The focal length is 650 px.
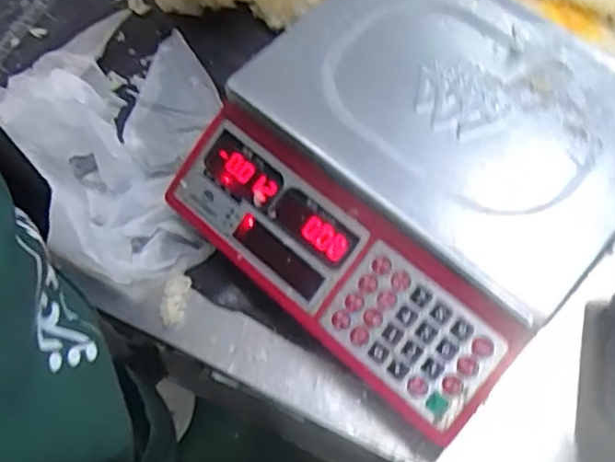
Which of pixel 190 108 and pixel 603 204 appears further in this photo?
pixel 190 108

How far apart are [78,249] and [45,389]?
0.236 m

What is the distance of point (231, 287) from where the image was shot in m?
0.545

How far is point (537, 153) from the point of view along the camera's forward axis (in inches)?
18.19

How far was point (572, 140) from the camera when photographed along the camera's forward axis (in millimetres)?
468

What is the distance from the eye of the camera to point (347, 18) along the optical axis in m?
0.518

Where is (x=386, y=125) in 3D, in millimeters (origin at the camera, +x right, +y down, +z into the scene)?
(60, -80, 488)

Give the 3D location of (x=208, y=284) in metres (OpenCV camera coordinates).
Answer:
(-0.082, 0.045, 0.547)

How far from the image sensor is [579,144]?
0.467 metres

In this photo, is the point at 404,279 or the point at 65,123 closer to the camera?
the point at 404,279

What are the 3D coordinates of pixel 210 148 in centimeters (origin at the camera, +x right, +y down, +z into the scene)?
(-8.0, -6.8, 53.8)

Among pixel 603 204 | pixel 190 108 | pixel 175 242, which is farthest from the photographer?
pixel 190 108

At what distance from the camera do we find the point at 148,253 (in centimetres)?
55.9

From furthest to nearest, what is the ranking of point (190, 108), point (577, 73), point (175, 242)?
point (190, 108) → point (175, 242) → point (577, 73)

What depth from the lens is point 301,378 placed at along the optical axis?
0.513 meters

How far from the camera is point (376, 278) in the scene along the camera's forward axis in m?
0.474

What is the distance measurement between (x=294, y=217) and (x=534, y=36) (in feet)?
0.779

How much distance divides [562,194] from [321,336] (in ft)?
0.661

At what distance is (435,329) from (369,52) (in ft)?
0.723

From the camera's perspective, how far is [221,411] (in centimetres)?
121.8

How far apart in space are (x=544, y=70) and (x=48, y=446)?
415 millimetres

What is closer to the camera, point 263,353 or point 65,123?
point 263,353

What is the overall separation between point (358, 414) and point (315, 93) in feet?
0.819
